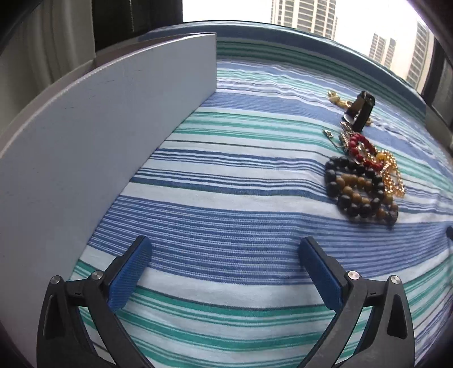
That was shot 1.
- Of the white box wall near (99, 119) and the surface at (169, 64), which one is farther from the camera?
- the surface at (169, 64)
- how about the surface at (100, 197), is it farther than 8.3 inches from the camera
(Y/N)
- N
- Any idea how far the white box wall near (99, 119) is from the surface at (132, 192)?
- 2.7 inches
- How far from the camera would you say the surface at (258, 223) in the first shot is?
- 4.7 inches
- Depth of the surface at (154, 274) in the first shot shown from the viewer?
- 3.8 inches
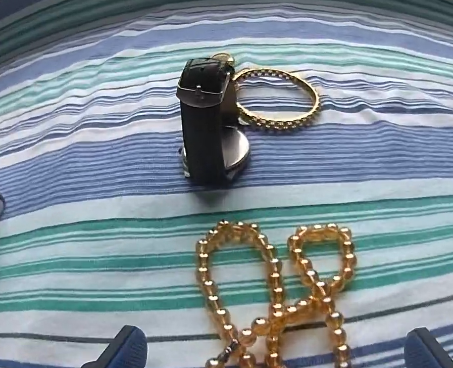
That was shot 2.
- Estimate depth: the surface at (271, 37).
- 11.3 inches
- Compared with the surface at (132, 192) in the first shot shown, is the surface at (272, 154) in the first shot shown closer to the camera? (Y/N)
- N
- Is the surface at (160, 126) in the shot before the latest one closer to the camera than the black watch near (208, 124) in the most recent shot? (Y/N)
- N
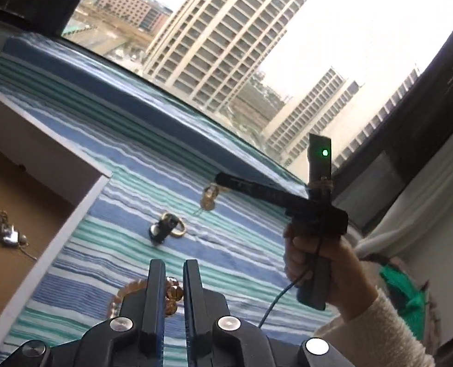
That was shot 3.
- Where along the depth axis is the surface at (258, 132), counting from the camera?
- 42.4 inches
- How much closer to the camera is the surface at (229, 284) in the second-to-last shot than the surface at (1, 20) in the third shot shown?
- 15.5 inches
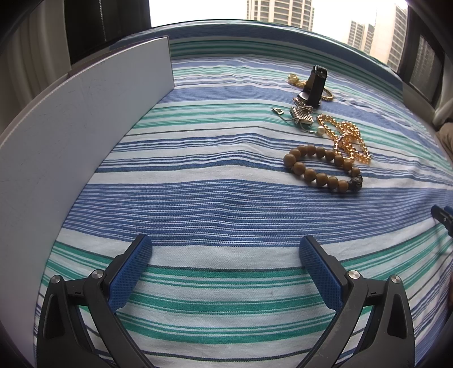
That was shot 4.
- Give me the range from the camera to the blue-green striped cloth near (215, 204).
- 5.0 inches
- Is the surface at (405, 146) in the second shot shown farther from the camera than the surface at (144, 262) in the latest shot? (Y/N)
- Y
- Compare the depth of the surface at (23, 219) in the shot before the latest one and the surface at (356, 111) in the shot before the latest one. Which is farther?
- the surface at (356, 111) in the shot before the latest one
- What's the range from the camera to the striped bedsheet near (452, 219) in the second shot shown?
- 5.5 inches
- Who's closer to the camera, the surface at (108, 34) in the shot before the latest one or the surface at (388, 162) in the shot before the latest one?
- the surface at (108, 34) in the shot before the latest one
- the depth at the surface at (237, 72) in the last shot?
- 12.0 inches
